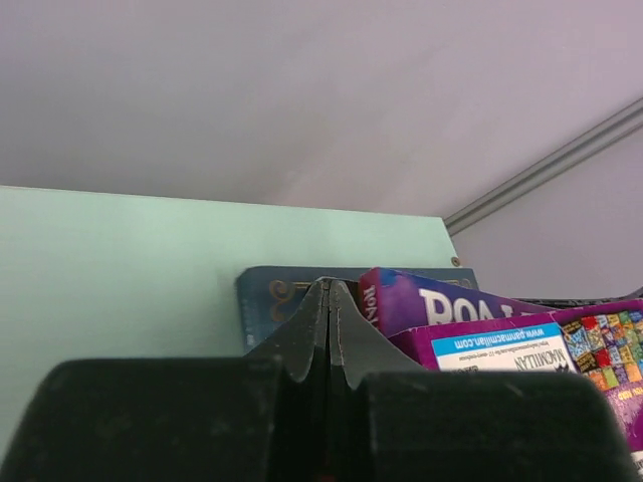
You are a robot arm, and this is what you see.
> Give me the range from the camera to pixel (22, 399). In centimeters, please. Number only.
10.8
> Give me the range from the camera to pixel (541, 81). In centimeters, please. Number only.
43.5
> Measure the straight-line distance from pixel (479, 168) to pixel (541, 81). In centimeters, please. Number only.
18.5
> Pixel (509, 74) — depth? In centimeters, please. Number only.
40.5
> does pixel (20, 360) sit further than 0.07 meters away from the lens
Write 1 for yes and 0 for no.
1
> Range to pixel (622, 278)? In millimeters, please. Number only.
579
